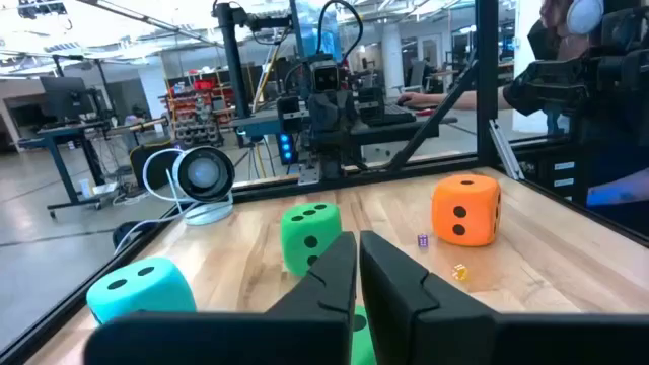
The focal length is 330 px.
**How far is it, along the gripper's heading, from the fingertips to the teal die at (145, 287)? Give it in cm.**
Along the gripper's pointing direction, the teal die at (145, 287) lies ahead of the fingertips by 17.0 cm.

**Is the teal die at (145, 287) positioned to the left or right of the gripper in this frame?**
Relative to the gripper, the teal die at (145, 287) is on the left.

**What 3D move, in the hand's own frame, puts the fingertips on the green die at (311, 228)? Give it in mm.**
In the end effector's own frame, reaching the green die at (311, 228) takes a move of 31 mm to the left, 136 mm down and 273 mm forward.

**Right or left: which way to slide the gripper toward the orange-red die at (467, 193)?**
Relative to the gripper, the orange-red die at (467, 193) is on the right.

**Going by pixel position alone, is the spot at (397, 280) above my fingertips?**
No.

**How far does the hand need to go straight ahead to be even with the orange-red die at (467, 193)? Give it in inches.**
Depth-wise, along the approach, the orange-red die at (467, 193) lies in front of the fingers by 12.0 in.

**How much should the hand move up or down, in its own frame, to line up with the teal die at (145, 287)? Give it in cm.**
The gripper's vertical error to the teal die at (145, 287), expressed in its own frame, is 14.8 cm down.

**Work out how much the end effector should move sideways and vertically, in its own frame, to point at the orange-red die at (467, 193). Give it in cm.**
The alignment correction needed for the orange-red die at (467, 193) in the gripper's frame is 17.3 cm to the right and 10.1 cm down.

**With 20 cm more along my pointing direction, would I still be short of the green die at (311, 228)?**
yes

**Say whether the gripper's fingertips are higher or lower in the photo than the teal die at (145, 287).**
In the photo, the gripper's fingertips appear higher than the teal die at (145, 287).

